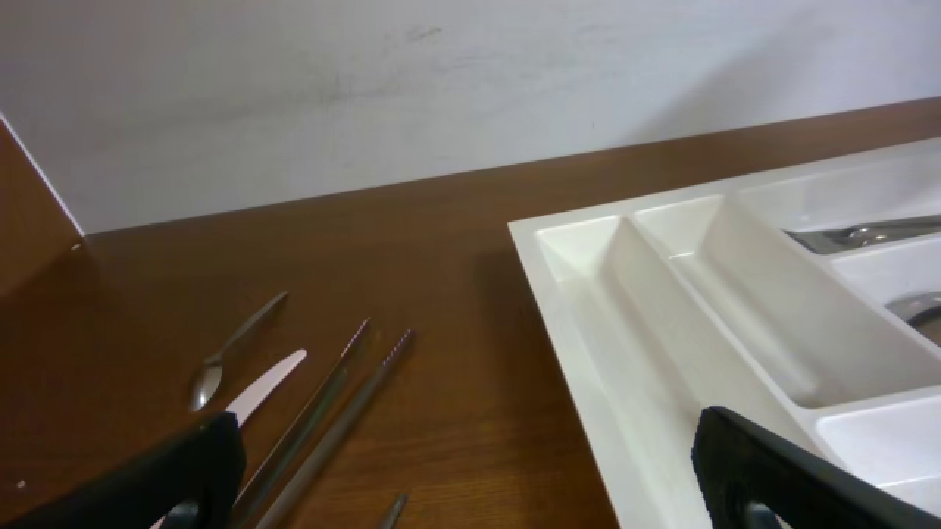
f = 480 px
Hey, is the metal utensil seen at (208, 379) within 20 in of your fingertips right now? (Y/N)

Y

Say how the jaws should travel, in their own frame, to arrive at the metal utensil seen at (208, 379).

7.8 in to the left; 6.4 in down; 8.3 in forward

